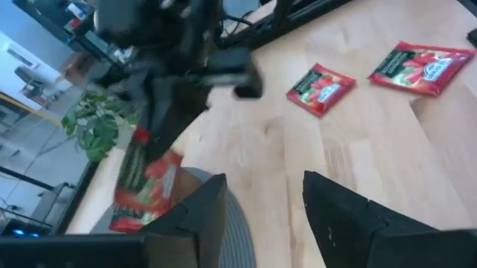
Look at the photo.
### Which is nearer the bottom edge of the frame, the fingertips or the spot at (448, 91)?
The fingertips

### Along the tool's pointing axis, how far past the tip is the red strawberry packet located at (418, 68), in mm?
172 millimetres

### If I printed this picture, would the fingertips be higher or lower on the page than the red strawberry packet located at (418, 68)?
Lower

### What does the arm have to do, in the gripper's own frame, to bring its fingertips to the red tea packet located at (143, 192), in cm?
Left: 9.4 centimetres / down: 6.1 centimetres / forward: 8.1 centimetres

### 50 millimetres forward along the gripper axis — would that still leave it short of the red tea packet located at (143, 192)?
Yep

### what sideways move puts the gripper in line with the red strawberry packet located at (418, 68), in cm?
Right: 18.1 centimetres

